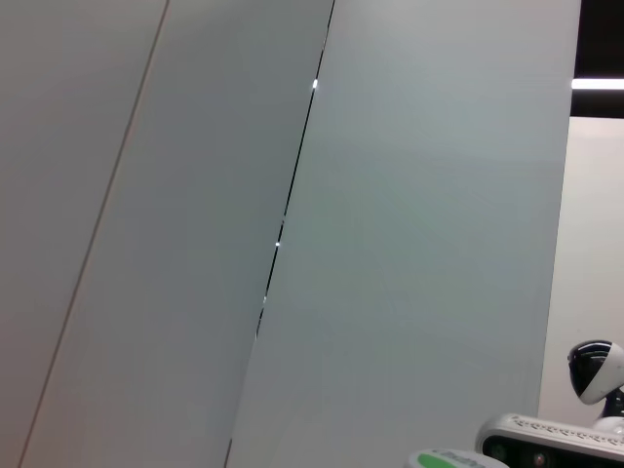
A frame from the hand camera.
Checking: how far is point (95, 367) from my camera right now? 55.5 centimetres
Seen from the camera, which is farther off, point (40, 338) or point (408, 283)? point (408, 283)
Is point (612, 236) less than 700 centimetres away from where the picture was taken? yes
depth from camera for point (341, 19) 101.4 centimetres
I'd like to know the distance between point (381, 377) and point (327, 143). 37.5 centimetres
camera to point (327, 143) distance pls 95.3 centimetres
